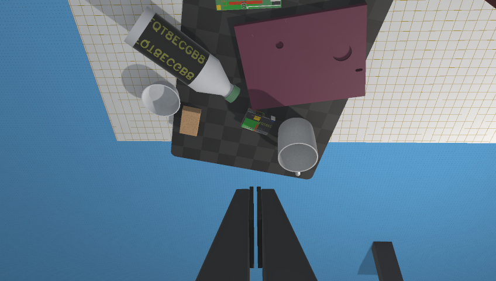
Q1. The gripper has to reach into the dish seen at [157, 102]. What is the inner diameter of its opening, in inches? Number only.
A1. 3

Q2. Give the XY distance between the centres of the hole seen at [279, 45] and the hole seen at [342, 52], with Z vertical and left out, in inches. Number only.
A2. 4

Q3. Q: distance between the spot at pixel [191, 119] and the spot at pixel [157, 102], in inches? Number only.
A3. 3

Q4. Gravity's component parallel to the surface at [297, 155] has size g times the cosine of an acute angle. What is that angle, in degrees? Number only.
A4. 1

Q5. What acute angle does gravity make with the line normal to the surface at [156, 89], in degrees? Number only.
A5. 0

